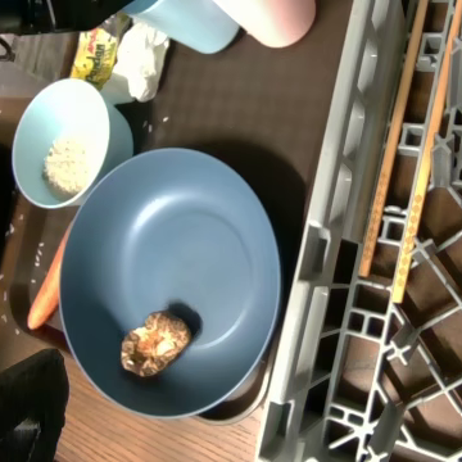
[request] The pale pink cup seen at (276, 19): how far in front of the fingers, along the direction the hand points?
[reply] 26.9 centimeters
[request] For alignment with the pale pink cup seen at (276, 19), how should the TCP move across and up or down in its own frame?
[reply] left 0.2 centimeters and up 8.4 centimeters
